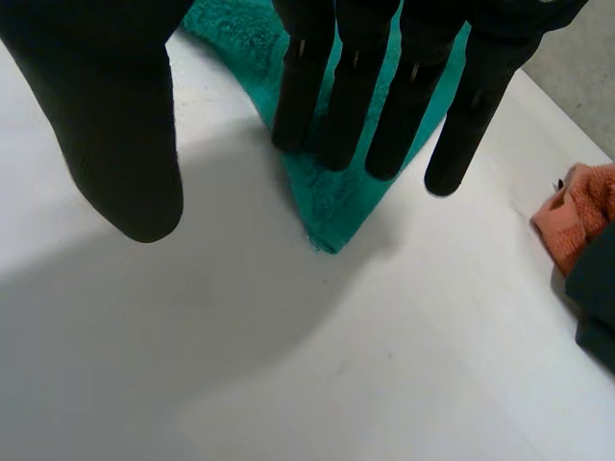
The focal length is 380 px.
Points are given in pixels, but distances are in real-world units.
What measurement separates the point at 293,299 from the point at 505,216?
18.8cm

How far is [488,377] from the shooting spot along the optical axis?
0.17 meters

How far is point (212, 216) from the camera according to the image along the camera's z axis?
143 mm

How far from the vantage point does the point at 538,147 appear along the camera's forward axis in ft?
1.24

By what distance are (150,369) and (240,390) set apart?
0.03 metres

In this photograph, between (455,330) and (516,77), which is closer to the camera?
(455,330)

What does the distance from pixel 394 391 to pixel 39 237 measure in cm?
13.3

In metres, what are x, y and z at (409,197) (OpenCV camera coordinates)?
(0.059, -0.017, 0.210)

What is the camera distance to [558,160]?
38.8 cm

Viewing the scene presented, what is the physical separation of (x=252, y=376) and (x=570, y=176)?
1.231 ft

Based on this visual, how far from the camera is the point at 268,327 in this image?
133mm

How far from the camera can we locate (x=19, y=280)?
10.6 cm

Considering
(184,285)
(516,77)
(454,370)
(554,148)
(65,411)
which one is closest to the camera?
(65,411)

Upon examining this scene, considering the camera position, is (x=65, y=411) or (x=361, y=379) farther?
(x=361, y=379)

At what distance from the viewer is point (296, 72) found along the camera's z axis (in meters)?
0.14

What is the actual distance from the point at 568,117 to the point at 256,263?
59.2 cm

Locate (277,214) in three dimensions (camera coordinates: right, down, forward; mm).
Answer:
(-11, -5, 158)

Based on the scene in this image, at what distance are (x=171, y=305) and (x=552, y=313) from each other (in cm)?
21.9

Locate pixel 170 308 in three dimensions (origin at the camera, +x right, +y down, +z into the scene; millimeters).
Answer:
(-43, 26, 120)

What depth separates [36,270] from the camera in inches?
4.28

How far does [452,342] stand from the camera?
17.0cm

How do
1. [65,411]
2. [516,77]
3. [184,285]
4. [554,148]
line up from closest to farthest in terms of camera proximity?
1. [65,411]
2. [184,285]
3. [554,148]
4. [516,77]

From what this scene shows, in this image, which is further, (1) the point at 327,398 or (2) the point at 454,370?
(2) the point at 454,370
